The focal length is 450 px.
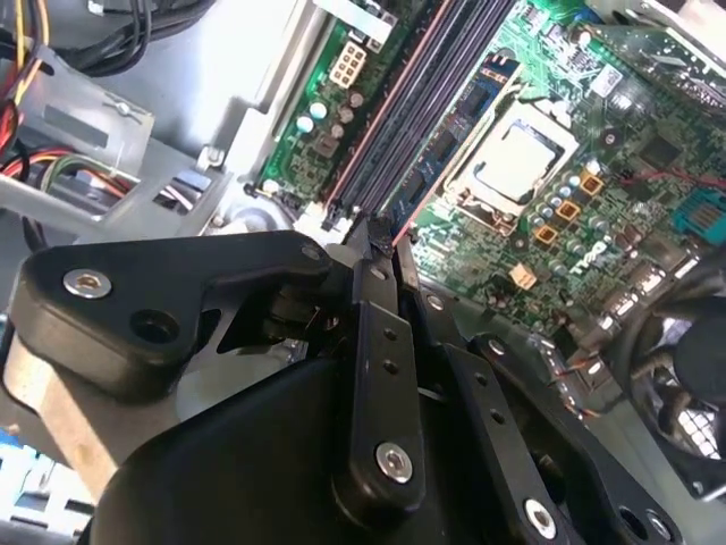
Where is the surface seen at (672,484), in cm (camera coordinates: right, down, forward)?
(15.3, 10.5, 21.9)

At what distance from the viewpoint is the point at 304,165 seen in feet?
0.820

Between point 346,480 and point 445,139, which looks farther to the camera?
point 445,139

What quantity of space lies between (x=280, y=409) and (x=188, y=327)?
0.020 metres

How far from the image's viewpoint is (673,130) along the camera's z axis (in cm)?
24.2

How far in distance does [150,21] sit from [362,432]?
0.218 meters

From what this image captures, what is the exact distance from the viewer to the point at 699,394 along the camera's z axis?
0.666ft

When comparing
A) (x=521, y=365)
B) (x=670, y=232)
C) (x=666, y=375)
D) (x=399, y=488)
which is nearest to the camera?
(x=399, y=488)

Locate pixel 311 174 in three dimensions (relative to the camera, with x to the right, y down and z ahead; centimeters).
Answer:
(-2.8, -5.5, 25.2)

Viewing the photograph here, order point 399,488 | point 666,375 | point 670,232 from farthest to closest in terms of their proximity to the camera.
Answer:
point 670,232 > point 666,375 > point 399,488

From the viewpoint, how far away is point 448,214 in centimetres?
26.7

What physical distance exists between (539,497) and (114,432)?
64mm

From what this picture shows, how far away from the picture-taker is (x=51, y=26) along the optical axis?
22.3 cm

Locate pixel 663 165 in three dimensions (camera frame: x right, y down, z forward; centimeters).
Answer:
(17.0, -6.0, 25.1)

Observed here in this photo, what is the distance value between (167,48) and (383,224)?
6.57 inches

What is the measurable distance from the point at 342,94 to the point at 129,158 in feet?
0.347

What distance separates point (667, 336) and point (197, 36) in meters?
0.287

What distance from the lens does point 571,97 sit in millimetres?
233

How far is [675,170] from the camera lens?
255 mm

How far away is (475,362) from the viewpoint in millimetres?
97

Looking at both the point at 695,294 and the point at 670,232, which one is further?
the point at 670,232

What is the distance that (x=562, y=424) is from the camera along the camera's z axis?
0.096 meters

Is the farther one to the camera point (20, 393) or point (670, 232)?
point (670, 232)
